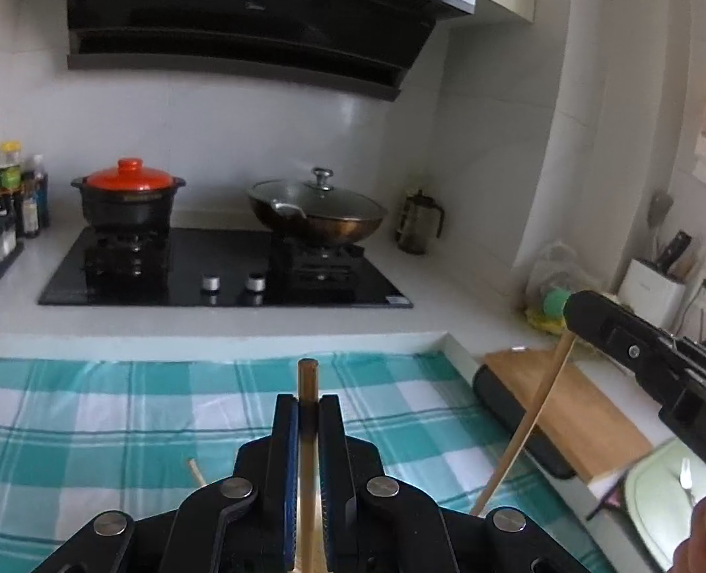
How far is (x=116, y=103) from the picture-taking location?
2.832ft

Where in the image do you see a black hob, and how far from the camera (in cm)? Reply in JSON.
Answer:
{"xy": [228, 276], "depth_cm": 81.8}

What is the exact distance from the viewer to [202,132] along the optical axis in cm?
99.5

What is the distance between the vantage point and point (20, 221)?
2.498 ft

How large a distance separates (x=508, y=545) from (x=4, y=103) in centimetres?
121.9

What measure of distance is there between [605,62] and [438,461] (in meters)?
1.011

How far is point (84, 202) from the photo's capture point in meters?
0.687

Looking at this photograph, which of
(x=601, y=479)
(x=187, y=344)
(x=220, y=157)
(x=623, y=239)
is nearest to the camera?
(x=601, y=479)

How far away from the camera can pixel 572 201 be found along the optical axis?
92.2 cm

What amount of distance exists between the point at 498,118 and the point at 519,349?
1.949ft

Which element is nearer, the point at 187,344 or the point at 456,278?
the point at 187,344

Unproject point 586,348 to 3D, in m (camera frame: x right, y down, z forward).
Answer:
(0.584, 0.146, 0.889)

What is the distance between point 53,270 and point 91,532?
2.769ft

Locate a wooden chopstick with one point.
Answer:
(308,500)

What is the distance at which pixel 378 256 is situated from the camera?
3.754 ft

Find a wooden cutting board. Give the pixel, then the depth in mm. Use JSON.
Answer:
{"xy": [565, 414], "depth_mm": 586}

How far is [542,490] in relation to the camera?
0.522 meters

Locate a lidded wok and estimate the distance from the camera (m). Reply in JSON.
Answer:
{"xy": [317, 210], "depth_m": 0.810}

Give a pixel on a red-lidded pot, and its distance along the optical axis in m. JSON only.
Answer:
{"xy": [129, 193], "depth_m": 0.681}

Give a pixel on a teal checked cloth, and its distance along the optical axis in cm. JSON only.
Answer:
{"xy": [76, 447], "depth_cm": 40.6}

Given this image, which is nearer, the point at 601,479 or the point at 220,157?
the point at 601,479

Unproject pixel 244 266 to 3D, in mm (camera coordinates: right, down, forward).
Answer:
(-240, -46, 880)

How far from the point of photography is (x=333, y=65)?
37.90 inches
